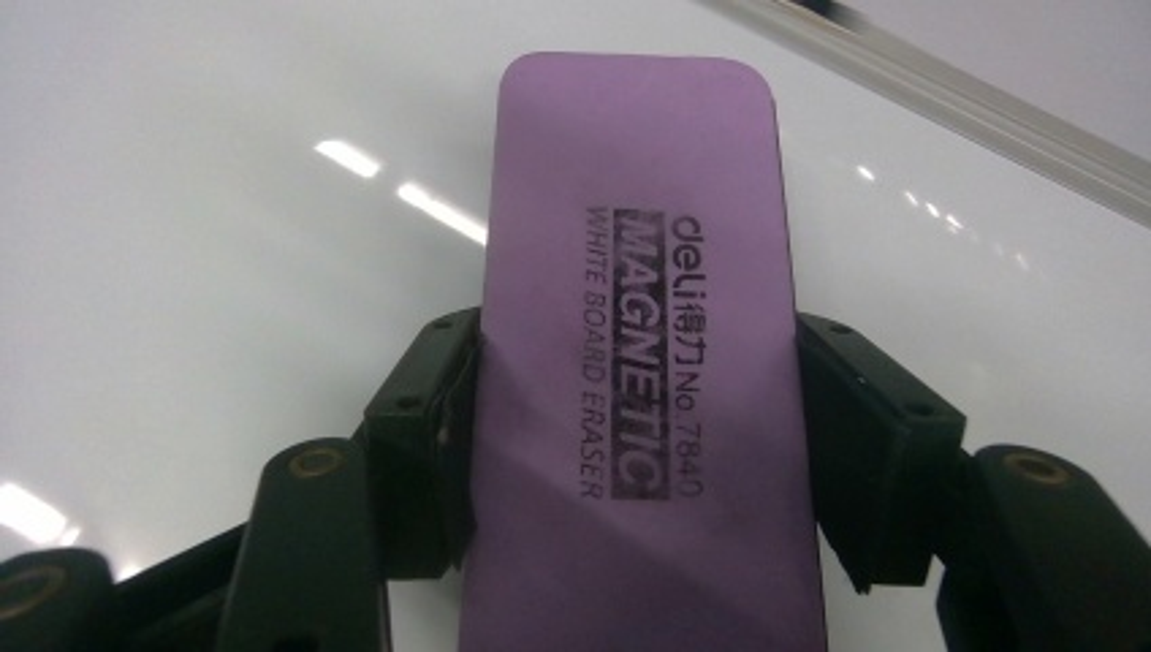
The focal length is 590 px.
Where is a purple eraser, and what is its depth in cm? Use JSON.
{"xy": [642, 552], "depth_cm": 7.4}
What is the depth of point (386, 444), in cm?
6.5
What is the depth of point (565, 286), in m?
0.084
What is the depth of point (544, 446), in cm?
7.8
